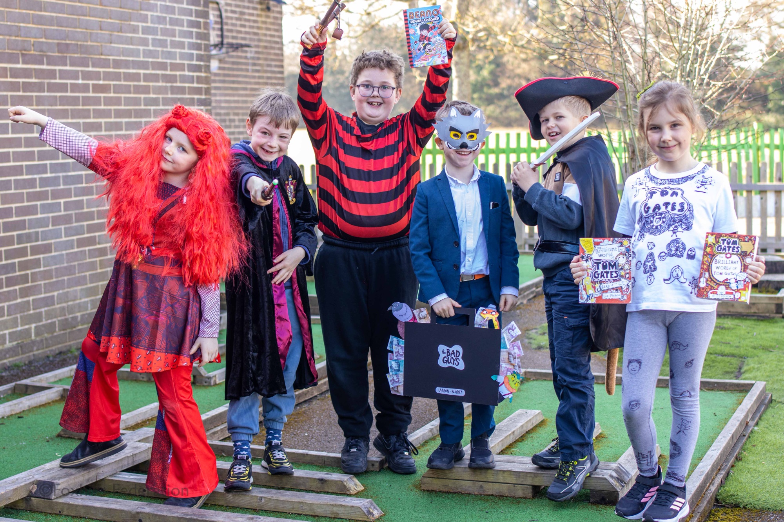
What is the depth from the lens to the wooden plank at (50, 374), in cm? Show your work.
Opposite edges: (24, 380), (76, 365)
Real span across the line of sight: about 42.4 cm
Span in pixels = sqrt((76 - 24)^2 + (380 - 365)^2) = 54 px
Focal length: about 730 px
Distance from the camera = focal length * real span / span in pixels = 730 * 42.4 / 54 = 573.2 cm
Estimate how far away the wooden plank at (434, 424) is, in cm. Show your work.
Opposite edges: (411, 442), (471, 405)
Real span across the line of sight: about 42.1 cm
Span in pixels = sqrt((471 - 411)^2 + (442 - 405)^2) = 70 px
Distance from the camera = focal length * real span / span in pixels = 730 * 42.1 / 70 = 439.0 cm
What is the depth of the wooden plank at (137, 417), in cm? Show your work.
Opposite edges: (120, 423), (158, 408)
Real span across the line of sight: about 26.4 cm
Span in pixels = sqrt((158 - 120)^2 + (423 - 408)^2) = 41 px
Distance from the camera = focal length * real span / span in pixels = 730 * 26.4 / 41 = 470.0 cm
